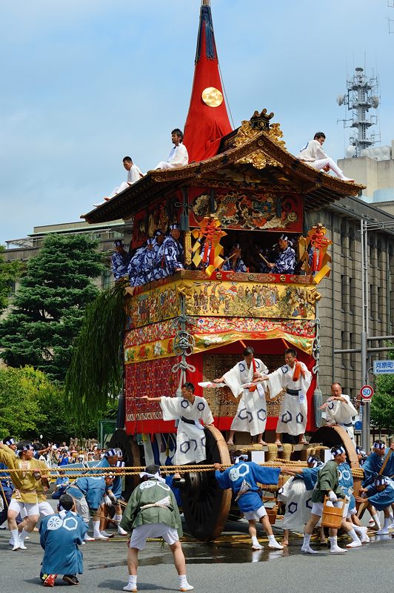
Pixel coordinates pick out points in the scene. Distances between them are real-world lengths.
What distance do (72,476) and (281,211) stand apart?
6279mm

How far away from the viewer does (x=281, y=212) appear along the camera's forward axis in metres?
17.2

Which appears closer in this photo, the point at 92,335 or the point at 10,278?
the point at 92,335

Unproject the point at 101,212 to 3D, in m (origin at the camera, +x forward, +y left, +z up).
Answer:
(19.11, 1.91, 1.68)

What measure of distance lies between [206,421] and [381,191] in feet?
170

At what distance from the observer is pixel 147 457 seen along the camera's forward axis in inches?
702

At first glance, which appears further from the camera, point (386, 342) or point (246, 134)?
point (386, 342)

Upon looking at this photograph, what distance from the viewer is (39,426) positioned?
44.4 m

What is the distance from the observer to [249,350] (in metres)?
15.5

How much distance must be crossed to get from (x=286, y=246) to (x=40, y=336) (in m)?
32.9

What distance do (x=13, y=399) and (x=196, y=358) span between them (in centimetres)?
2402

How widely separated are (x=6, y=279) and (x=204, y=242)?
2461 cm

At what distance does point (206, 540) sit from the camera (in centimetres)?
1486

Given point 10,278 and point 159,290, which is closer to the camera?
point 159,290

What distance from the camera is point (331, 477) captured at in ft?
44.9

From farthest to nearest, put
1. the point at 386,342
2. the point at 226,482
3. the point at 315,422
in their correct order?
the point at 386,342, the point at 315,422, the point at 226,482

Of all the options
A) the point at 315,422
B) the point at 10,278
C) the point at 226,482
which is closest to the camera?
the point at 226,482

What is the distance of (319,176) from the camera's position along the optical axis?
16.7m

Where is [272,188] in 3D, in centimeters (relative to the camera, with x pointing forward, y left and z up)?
(1714, -136, 193)

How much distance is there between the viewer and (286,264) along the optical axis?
1700 cm

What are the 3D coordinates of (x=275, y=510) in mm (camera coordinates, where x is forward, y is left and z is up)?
(15898, -1310, -3549)

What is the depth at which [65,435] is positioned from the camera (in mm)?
44844

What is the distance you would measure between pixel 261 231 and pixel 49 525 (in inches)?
299
